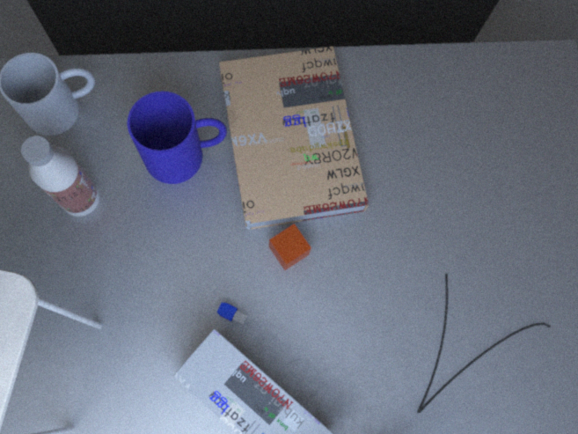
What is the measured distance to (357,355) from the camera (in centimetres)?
72.7

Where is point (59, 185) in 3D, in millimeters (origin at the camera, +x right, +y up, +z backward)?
(-262, 36, -651)

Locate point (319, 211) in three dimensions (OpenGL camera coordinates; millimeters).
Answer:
(40, 7, -749)

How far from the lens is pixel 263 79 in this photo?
0.800 metres

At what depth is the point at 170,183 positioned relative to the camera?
2.549ft

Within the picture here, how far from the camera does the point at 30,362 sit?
70.1 cm

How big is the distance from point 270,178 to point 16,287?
370 millimetres

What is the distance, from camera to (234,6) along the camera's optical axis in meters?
1.113

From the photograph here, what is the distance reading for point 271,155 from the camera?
768mm

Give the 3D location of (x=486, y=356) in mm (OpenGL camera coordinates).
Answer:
(251, -177, -735)

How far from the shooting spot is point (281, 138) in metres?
0.776

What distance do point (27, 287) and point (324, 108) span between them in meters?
0.465

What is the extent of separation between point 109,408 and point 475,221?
1.741ft

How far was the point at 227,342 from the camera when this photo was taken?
2.060ft

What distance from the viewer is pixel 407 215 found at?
78.4 cm

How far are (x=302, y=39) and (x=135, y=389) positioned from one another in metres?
0.821
